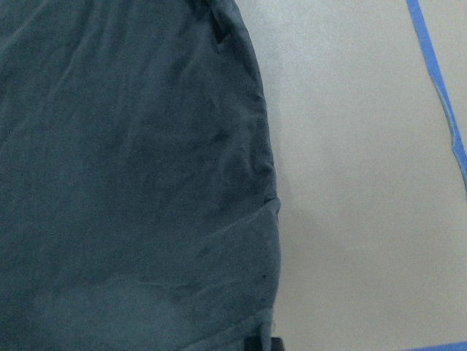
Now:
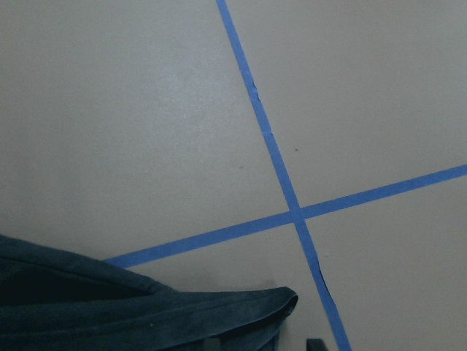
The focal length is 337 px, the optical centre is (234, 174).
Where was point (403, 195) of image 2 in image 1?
out of view
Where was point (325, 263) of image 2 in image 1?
out of view
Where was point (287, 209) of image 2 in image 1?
out of view
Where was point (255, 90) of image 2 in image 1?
out of view
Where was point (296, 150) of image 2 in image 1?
out of view
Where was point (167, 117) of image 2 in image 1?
out of view
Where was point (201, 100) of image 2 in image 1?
out of view
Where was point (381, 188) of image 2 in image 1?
out of view
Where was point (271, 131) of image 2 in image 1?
out of view
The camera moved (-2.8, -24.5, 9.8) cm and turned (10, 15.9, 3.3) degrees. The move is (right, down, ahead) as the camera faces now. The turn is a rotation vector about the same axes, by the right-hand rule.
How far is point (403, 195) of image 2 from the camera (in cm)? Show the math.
Same point in image 1: out of view, so can't triangulate
Depth ≈ 30.7 cm
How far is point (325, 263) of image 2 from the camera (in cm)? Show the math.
Same point in image 1: out of view, so can't triangulate
Depth ≈ 27.2 cm
